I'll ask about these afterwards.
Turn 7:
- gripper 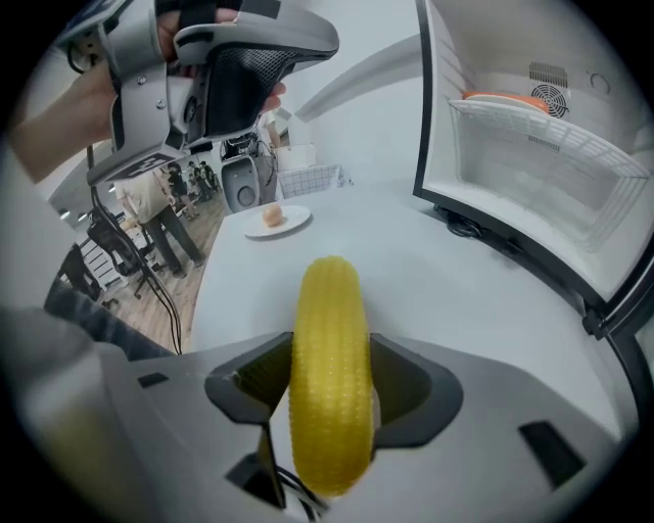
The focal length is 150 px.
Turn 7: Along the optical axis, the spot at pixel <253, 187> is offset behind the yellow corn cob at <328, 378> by 0.94 meters.
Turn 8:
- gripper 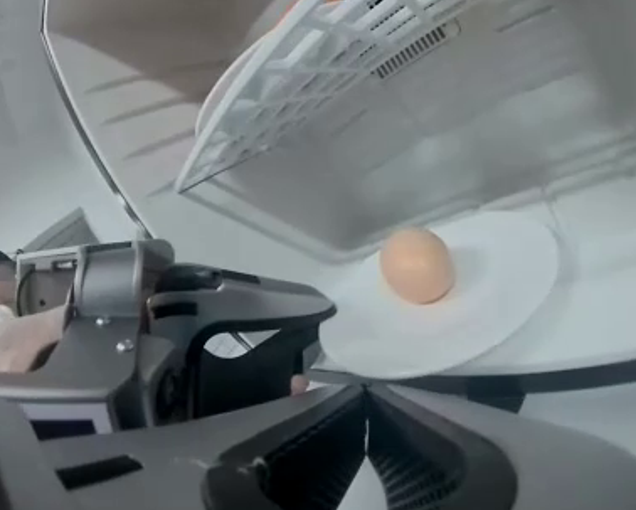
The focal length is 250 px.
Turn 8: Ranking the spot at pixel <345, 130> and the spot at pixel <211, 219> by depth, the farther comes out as the spot at pixel <345, 130>.
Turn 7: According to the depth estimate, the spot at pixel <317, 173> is 1.25 meters from the camera.
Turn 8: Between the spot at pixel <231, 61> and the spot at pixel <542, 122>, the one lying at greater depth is the spot at pixel <231, 61>.
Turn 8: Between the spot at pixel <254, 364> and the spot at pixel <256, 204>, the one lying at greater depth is the spot at pixel <256, 204>.
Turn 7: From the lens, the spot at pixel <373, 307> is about 0.15 meters away.
